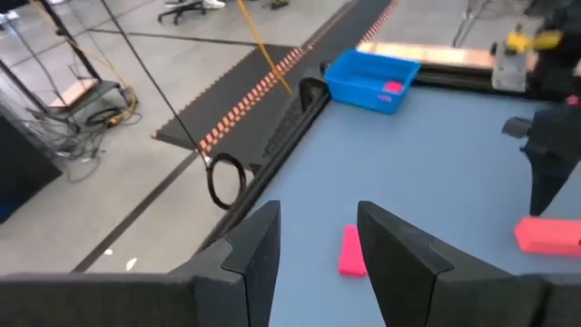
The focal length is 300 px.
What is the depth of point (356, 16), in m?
3.064
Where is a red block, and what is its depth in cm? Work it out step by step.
Pixel: (351, 263)
Endpoints: (352, 225), (352, 275)
Size in pixels = 275 - 225 = 50 px
Physical size: about 6.2 cm
Depth = focal length * physical size / size in pixels = 300 * 6.2 / 50 = 37.2 cm
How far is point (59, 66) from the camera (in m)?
3.011
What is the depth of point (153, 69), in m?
2.941
